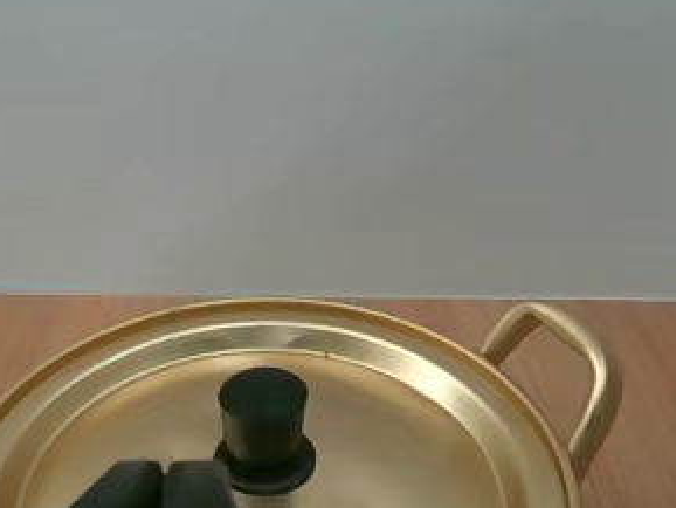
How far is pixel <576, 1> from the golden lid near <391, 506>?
0.246m
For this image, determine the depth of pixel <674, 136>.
0.418m
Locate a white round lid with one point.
can't see any white round lid
